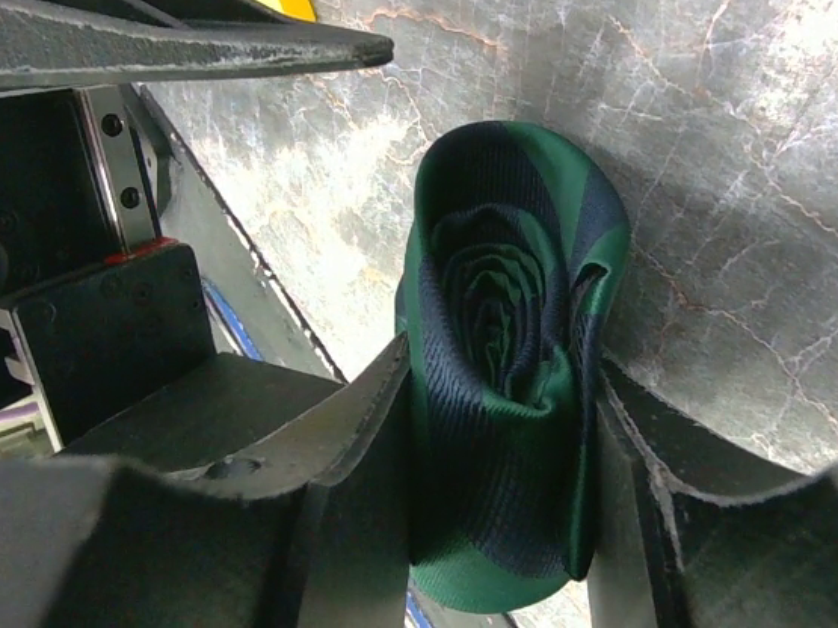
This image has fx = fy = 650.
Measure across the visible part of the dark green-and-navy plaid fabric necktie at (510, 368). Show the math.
Real span: about 3.3 cm
Endpoints: (411, 357), (597, 379)
Apparent span = sqrt((597 - 411)^2 + (379 - 357)^2) = 187 px
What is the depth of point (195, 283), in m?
0.194
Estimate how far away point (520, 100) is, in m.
0.176
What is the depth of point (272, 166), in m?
0.293
